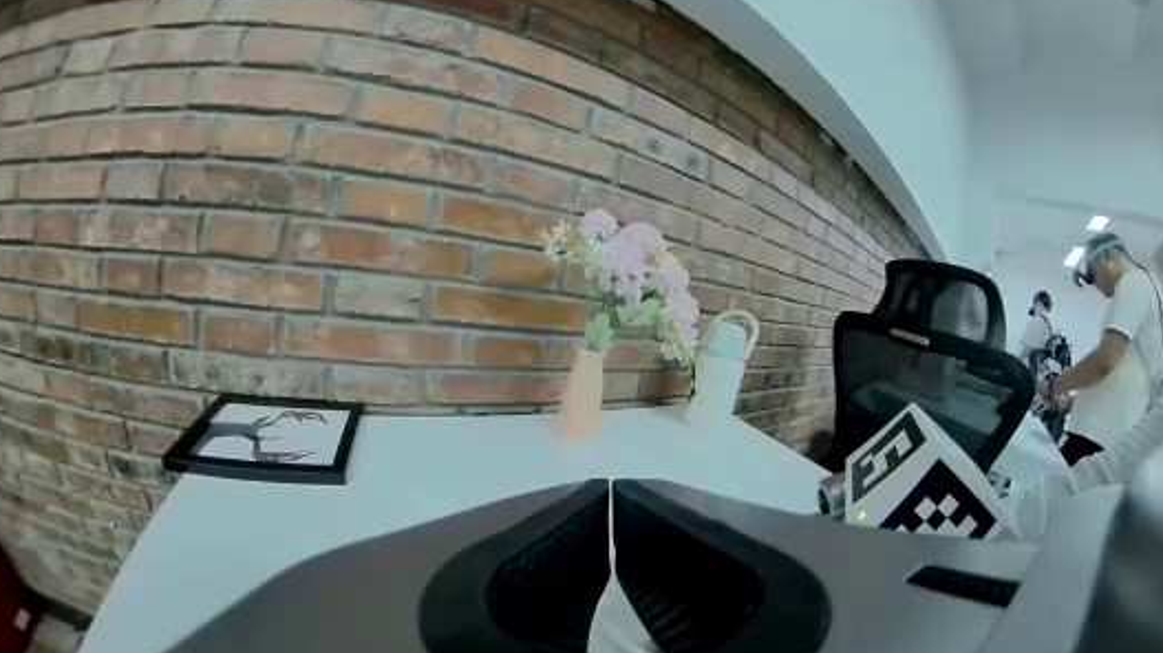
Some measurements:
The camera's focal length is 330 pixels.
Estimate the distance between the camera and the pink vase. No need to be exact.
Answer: 17 inches
